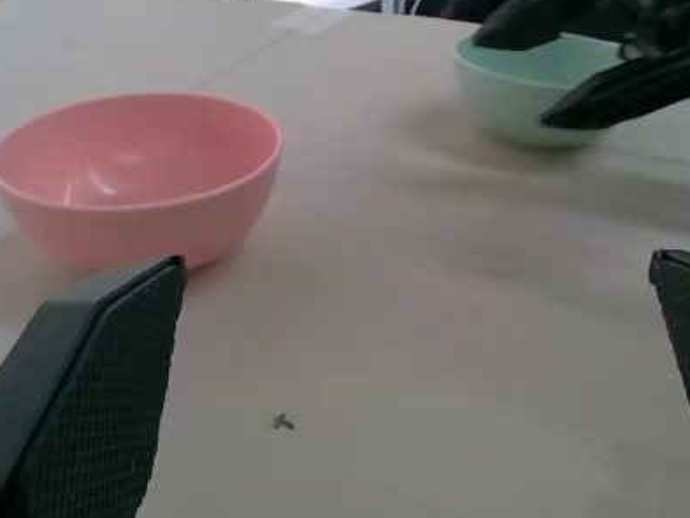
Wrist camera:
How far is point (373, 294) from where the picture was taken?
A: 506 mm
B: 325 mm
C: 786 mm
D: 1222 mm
B

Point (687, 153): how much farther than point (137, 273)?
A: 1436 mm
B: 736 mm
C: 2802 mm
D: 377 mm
D

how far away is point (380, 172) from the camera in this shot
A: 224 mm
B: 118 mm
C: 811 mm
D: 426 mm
D

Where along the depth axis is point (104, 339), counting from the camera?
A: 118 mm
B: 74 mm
B

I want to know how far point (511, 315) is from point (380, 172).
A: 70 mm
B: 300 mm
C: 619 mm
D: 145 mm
D

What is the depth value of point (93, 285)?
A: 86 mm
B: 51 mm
A

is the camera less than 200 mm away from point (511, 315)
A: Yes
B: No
B

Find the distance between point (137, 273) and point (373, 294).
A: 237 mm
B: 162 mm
A

